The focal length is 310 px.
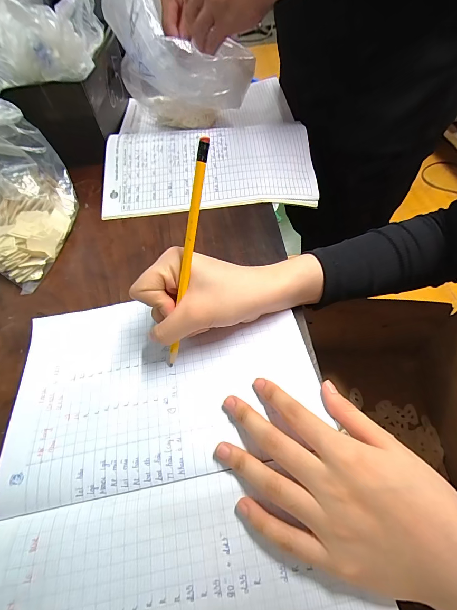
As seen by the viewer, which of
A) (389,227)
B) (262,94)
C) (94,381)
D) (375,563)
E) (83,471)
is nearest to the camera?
(375,563)

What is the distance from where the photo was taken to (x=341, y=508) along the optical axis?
0.18 metres

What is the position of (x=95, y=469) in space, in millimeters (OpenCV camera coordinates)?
(-97, 119, 222)

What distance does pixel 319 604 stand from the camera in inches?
6.97

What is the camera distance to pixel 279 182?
1.364 feet

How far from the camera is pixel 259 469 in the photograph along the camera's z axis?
20.5 centimetres

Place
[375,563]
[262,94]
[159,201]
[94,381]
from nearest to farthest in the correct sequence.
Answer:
1. [375,563]
2. [94,381]
3. [159,201]
4. [262,94]

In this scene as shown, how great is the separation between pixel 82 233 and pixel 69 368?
0.20 metres

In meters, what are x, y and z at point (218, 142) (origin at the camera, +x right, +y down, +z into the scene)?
(-0.015, -0.239, 0.449)

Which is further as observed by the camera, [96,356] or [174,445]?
[96,356]

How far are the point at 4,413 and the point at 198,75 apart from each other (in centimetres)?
45.4

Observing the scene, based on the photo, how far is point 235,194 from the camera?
16.07 inches

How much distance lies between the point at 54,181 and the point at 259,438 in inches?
16.69

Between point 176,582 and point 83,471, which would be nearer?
point 176,582

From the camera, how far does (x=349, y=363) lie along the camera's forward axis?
0.46 meters

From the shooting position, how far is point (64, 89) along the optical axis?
1.347 ft

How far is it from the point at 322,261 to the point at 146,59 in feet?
1.20

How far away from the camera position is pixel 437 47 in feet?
1.25

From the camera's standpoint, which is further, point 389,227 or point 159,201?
point 159,201

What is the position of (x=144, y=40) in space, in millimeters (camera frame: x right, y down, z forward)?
(-110, -346, 400)

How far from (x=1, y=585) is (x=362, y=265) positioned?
0.34 meters

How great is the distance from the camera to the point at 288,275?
0.852 feet

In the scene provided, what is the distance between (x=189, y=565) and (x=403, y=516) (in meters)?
0.13
